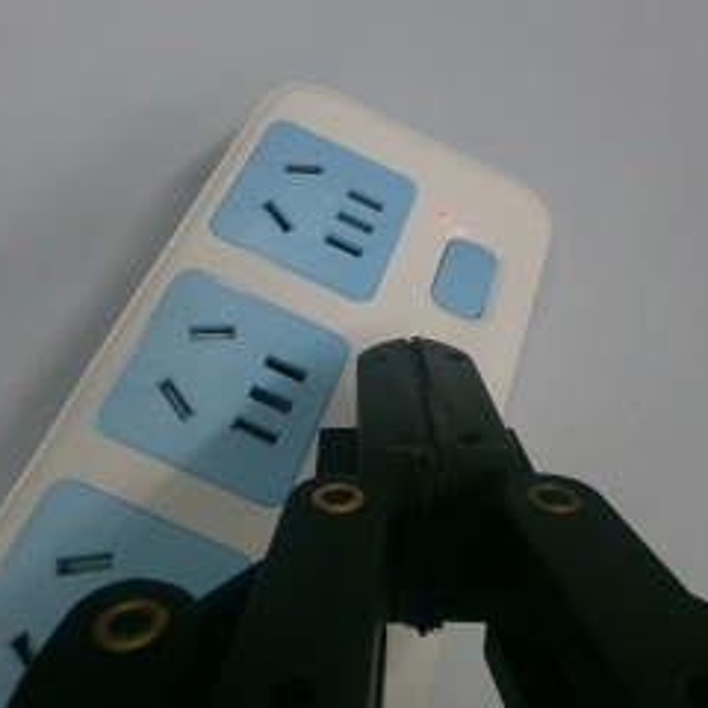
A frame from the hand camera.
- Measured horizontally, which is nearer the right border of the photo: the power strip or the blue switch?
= the blue switch
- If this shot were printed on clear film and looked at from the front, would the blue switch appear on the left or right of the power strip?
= right
